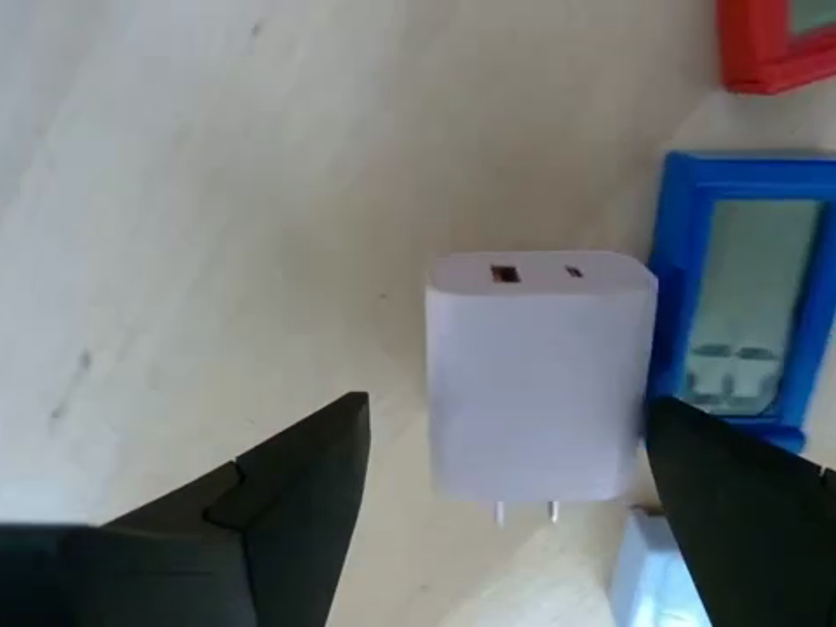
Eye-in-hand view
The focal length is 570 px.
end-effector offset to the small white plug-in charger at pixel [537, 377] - right: 0.5 centimetres, up: 1.1 centimetres, back: 0.5 centimetres
